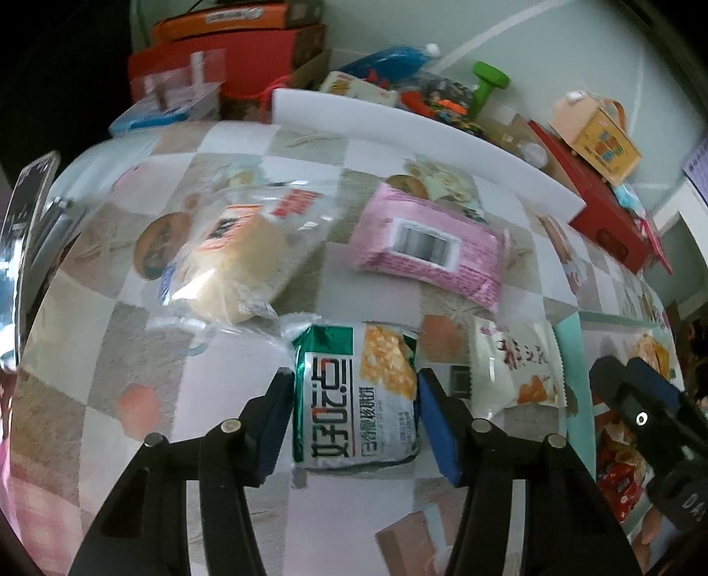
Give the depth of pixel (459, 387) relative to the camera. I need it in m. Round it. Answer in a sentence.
In camera coordinates, pixel (459, 387) has a depth of 0.14 meters.
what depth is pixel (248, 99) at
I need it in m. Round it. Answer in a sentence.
From the lens, pixel (248, 99) is about 0.29 meters away.
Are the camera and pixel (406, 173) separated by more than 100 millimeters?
Yes
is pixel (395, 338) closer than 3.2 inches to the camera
No
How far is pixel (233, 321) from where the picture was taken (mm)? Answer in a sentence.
Measured from the camera, pixel (233, 321) is 102 millimeters away.
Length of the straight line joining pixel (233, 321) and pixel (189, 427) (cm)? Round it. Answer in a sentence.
Pixel (233, 321) and pixel (189, 427) are 6 centimeters apart.
